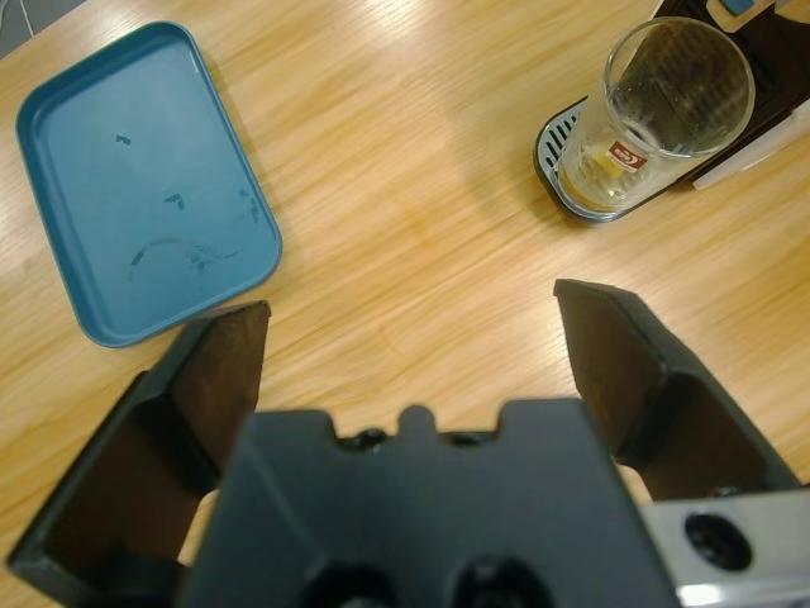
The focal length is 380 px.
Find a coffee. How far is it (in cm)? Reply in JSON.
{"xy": [601, 190], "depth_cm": 21.6}
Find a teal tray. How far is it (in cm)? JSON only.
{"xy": [133, 177], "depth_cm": 29.7}
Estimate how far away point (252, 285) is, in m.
0.280
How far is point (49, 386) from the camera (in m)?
0.292
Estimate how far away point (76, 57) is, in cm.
30.8
